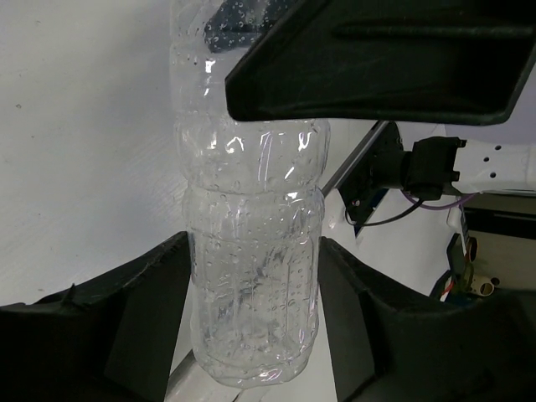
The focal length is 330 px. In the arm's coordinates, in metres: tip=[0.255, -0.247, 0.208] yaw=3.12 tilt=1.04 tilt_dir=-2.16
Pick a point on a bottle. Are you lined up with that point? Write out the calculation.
Bottle: pixel (252, 250)
Spot straight below the gripper: (254, 240)
Gap right in the picture ≈ 0.000 m
Gap up in the picture ≈ -0.005 m
Picture right, in the arm's axes = (cos(yaw), sin(yaw)) = (cos(3.12), sin(3.12)) = (-1.000, 0.022)
Picture up, in the arm's axes = (-sin(yaw), cos(yaw)) = (-0.022, -1.000)
Move = gap right × picture right + gap up × picture up = 0.000 × (-1.000, 0.022) + (-0.005) × (-0.022, -1.000) = (0.000, 0.005) m
Target = tip + move = (0.255, -0.247) + (0.000, 0.005) = (0.255, -0.242) m
Distance to move = √(0.000² + 0.005²) = 0.005 m
Lined up (within 0.02 m)? 0.005 < 0.02, so yes
